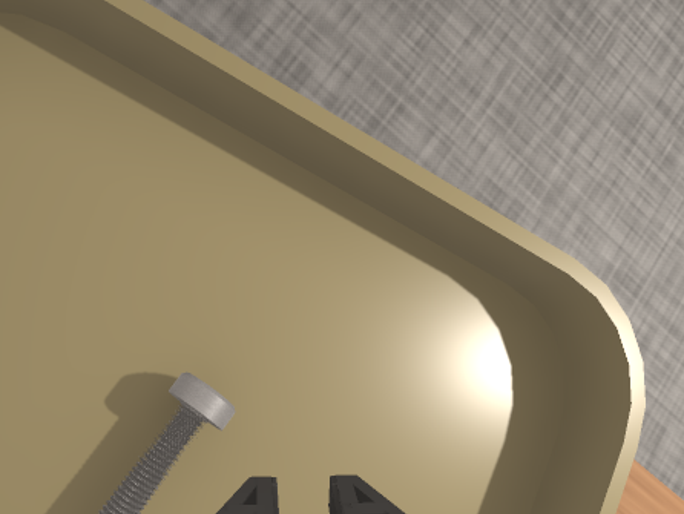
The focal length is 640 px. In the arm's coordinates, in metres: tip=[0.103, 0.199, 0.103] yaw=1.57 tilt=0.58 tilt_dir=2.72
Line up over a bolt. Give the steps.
Bolt: at (154, 467)
Where the gripper would land: (209, 438)
Gap right in the image: about -0.022 m
Gap up in the image: about -0.006 m
Image right, in the arm's axes = (cos(yaw), sin(yaw)) = (cos(1.57), sin(1.57)) = (0.001, 1.000)
Image up, in the arm's axes = (-sin(yaw), cos(yaw)) = (-1.000, 0.001)
Move = gap right * image right + gap up * image up = -0.022 * (0.001, 1.000) + (-0.006) * (-1.000, 0.001) = (0.006, -0.022) m
Target = tip + move = (0.103, 0.199) + (0.006, -0.022) = (0.109, 0.177) m
Length of the move = sqrt(0.006^2 + (-0.022)^2) = 0.023 m
Lined up before moving (within 0.02 m)? 0.023 >= 0.02, so no
